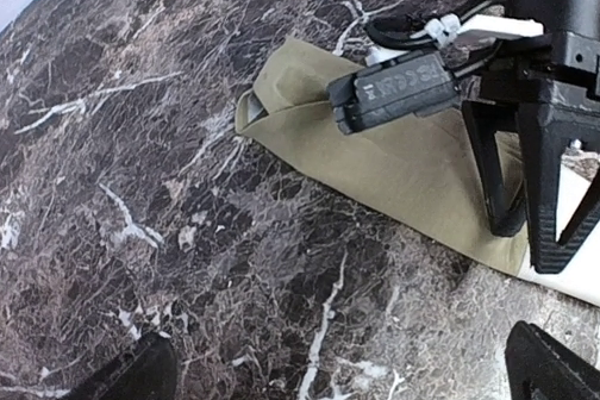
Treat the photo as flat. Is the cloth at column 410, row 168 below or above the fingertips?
above
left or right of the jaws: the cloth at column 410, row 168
right
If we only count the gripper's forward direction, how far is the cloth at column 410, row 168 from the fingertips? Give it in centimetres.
15.7 cm
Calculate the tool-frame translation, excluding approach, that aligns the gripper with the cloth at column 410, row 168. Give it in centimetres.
right 4.4 cm / down 2.9 cm
